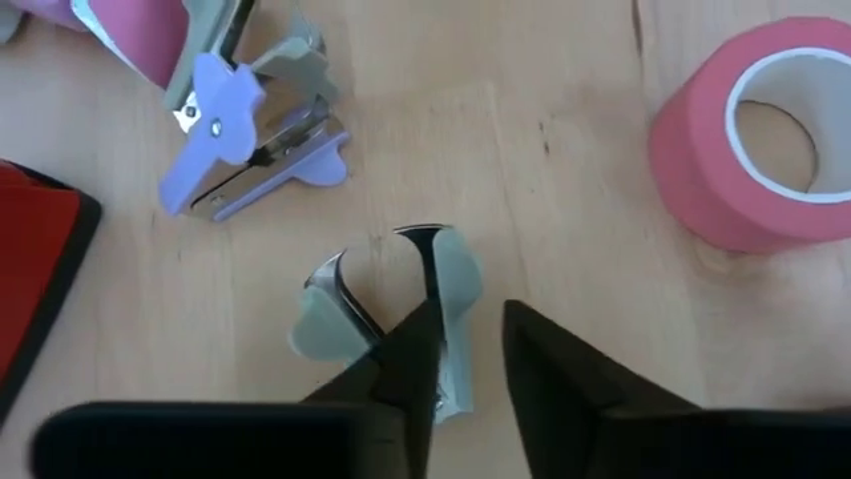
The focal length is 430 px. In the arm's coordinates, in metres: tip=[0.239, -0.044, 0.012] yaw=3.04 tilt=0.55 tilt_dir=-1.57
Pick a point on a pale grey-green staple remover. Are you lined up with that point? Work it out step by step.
Pale grey-green staple remover: at (326, 327)
Where the gripper would land: (467, 321)
Offset right in the image ≈ -0.044 m
Offset up in the image ≈ -0.001 m
Image right, in the arm's axes = (cos(yaw), sin(yaw)) = (cos(3.04), sin(3.04)) = (-0.995, 0.101)
Image up, in the arm's axes = (-sin(yaw), cos(yaw)) = (-0.101, -0.995)
Move = offset right * image right + offset up * image up = -0.044 * (-0.995, 0.101) + (-0.001) * (-0.101, -0.995) = (0.044, -0.003) m
New position = tip + move = (0.239, -0.044) + (0.044, -0.003) = (0.283, -0.047) m
Length of the move = sqrt(0.044^2 + (-0.003)^2) = 0.044 m
Lined up (within 0.02 m)? 0.044 >= 0.02, so no
